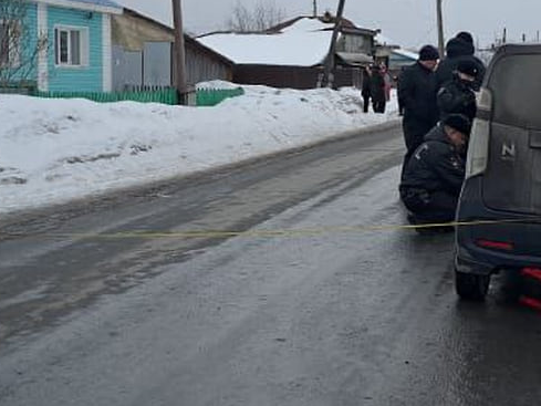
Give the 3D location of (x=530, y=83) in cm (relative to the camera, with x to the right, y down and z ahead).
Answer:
(170, -78, 681)

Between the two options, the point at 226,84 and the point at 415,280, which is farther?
the point at 226,84

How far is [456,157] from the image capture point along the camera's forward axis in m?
9.92

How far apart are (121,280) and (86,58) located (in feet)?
85.4

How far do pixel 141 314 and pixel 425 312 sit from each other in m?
1.85

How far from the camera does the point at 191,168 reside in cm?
1729

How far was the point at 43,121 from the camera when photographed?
16.4 m

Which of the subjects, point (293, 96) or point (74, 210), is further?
point (293, 96)

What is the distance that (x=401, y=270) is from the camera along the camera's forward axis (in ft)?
27.2

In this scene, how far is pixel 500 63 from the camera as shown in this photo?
6899 millimetres

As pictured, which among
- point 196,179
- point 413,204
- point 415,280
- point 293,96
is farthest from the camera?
point 293,96

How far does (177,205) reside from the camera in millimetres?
12573

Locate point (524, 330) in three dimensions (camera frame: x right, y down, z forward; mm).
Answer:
(1581, 791, 6514)

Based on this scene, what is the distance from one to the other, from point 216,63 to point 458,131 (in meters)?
41.7

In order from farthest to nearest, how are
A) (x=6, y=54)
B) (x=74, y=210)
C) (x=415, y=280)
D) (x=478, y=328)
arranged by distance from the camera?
1. (x=6, y=54)
2. (x=74, y=210)
3. (x=415, y=280)
4. (x=478, y=328)

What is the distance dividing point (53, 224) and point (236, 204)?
2.38 meters

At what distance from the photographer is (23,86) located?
23.3 metres

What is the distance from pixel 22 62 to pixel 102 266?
1692cm

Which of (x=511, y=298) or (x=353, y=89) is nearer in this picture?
(x=511, y=298)

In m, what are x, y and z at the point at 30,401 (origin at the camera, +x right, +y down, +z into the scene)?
(-1.14, 0.94, 5.18)

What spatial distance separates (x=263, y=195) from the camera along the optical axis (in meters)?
13.4

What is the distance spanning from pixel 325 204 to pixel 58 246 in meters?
3.82

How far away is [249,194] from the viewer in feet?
44.6
